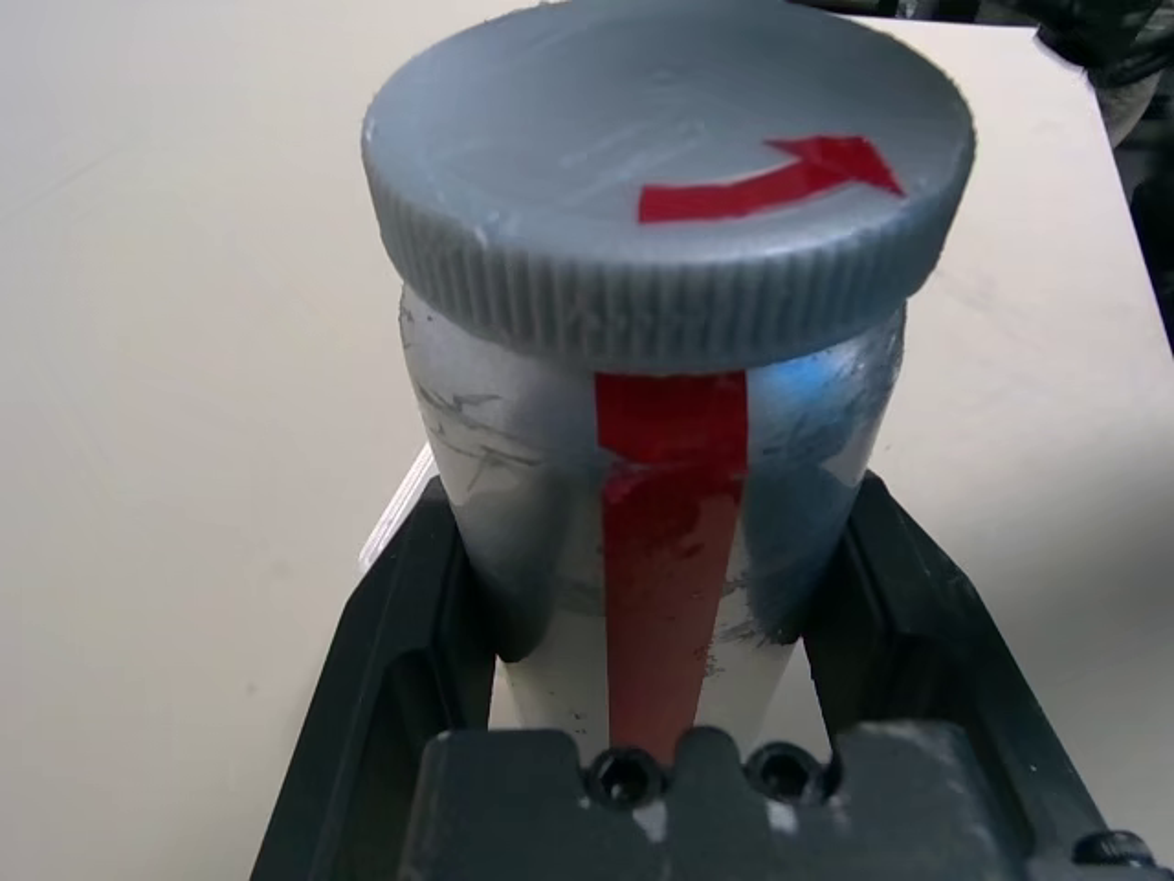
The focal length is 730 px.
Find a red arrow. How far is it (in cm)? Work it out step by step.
Position in the image: (830, 164)
Edges: (641, 193), (883, 161)
Size in the image = √((883 - 641)² + (193 - 161)²) = 244 px
Actual size ≈ 1.9 cm
Distance = focal length · actual size / size in the image = 730 · 1.9 / 244 = 5.7 cm
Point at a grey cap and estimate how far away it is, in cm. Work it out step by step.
Position in the image: (620, 184)
Edges: (371, 186), (963, 186)
Size in the image = 963 - 371 = 592 px
Actual size ≈ 4.7 cm
Distance = focal length · actual size / size in the image = 730 · 4.7 / 592 = 5.8 cm
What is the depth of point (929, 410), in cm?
31.2
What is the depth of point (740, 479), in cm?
6.7
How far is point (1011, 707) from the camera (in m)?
0.069
